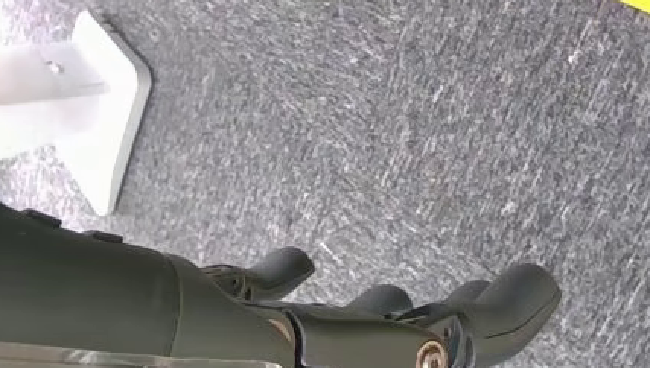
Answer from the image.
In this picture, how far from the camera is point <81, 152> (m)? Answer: 0.474
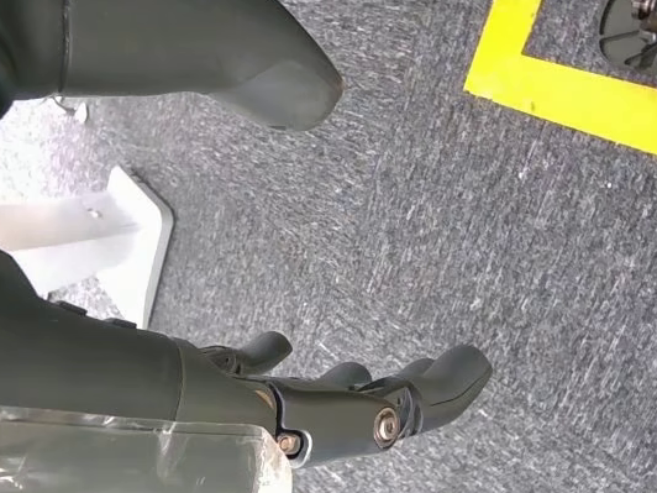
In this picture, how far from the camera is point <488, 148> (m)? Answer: 0.282
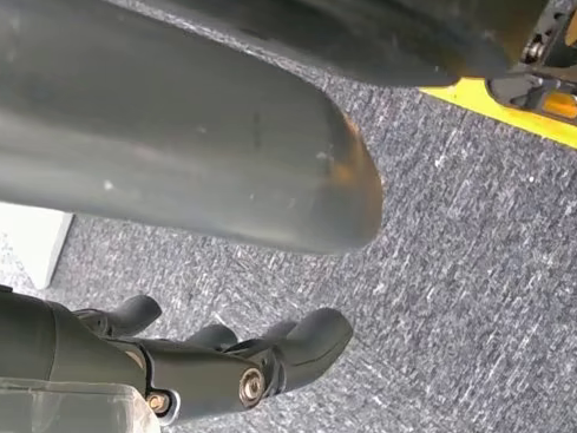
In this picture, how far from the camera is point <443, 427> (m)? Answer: 0.278
